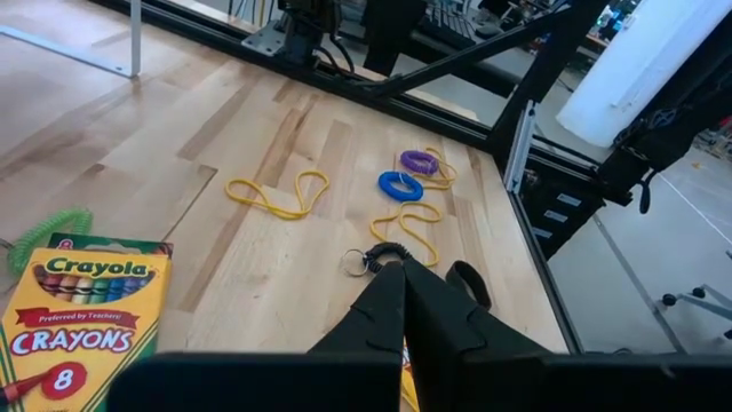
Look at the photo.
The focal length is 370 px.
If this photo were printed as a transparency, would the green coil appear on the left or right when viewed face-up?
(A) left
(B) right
A
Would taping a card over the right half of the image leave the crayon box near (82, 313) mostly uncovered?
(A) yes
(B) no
A
